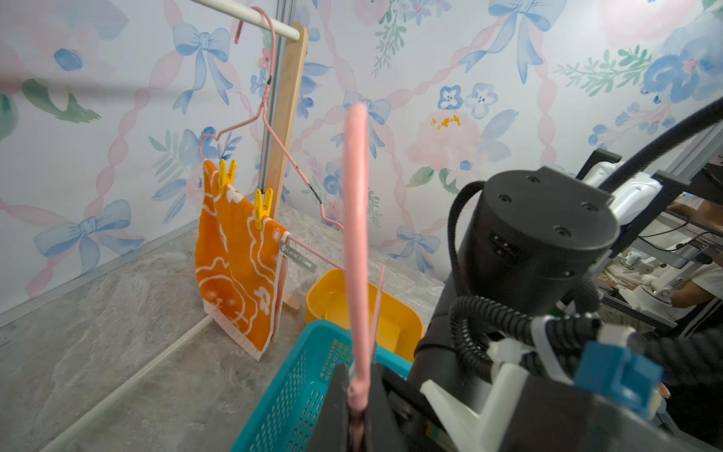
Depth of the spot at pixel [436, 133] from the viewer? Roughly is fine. 70 cm.
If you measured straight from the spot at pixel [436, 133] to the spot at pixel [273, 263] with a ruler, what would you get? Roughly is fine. 55 cm.
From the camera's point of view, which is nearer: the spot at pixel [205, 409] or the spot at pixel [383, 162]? The spot at pixel [205, 409].
